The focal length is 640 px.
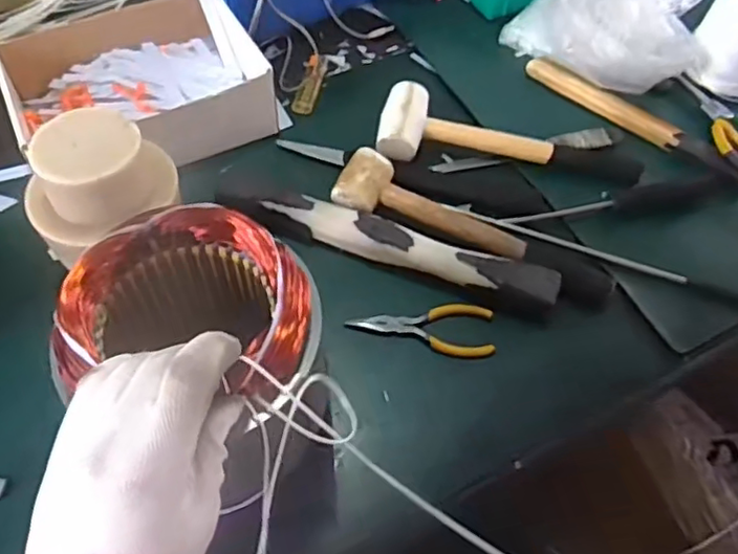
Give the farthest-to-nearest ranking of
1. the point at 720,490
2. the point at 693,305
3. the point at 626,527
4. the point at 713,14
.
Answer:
the point at 626,527 > the point at 720,490 > the point at 713,14 > the point at 693,305

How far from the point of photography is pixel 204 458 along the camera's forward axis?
30.9 centimetres

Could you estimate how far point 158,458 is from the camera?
0.888 feet

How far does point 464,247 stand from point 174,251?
277 mm

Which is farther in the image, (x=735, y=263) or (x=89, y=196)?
(x=735, y=263)

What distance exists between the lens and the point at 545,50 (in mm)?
744

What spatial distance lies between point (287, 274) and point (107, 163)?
18.7cm

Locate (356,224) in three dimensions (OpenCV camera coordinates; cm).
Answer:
(-1.1, -4.8, 57.8)

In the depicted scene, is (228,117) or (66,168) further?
(228,117)

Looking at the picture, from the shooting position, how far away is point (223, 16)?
68.7 centimetres

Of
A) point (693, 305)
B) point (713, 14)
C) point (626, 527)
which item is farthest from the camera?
point (626, 527)

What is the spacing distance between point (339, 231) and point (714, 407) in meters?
0.986

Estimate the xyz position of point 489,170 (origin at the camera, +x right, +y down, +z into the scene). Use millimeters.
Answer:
(123, -110, 662)

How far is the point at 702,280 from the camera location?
59.2 cm

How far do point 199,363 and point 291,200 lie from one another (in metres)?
0.323

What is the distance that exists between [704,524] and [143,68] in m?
0.864

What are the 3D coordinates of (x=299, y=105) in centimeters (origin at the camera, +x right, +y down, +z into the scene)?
(-7.7, -19.1, 70.2)

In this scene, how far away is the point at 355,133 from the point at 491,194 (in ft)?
0.516

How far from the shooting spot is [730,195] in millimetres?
656

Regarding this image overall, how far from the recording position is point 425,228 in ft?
1.958

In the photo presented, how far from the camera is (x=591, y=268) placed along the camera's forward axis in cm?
58.6

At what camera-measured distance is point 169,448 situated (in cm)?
27.3

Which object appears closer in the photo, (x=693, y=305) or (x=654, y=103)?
(x=693, y=305)
